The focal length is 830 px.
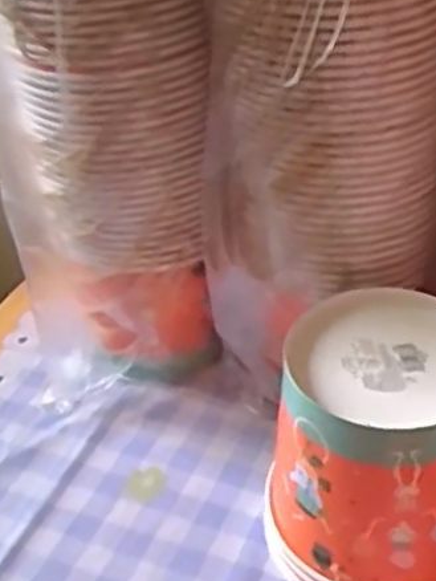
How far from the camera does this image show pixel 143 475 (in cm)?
68.0

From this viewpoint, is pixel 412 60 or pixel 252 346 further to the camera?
pixel 252 346

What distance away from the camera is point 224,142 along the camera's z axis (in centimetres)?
59.3

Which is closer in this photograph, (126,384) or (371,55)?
(371,55)

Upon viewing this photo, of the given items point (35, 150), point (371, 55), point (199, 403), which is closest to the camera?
point (371, 55)

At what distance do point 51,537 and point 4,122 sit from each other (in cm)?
31.4

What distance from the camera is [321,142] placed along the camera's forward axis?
0.526 metres

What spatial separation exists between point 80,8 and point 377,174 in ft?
0.745

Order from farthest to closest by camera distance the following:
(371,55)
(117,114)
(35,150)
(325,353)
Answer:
(35,150), (117,114), (325,353), (371,55)

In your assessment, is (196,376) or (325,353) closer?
(325,353)

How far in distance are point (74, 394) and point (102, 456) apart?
75 mm

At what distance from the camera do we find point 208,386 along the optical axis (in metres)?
0.761

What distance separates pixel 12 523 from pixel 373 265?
1.090 feet

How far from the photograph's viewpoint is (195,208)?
2.153 feet

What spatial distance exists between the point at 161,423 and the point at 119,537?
0.377ft

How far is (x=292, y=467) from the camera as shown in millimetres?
544

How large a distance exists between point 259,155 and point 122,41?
0.122 m

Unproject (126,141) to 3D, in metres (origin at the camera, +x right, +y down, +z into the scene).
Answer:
(-0.067, -0.110, 0.611)

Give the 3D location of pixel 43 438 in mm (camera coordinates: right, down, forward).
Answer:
(-146, 123, 727)

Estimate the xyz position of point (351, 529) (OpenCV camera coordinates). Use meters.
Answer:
(0.083, 0.147, 0.522)

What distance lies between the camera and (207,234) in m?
0.661

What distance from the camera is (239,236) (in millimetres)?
629

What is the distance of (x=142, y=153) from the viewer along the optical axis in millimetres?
618
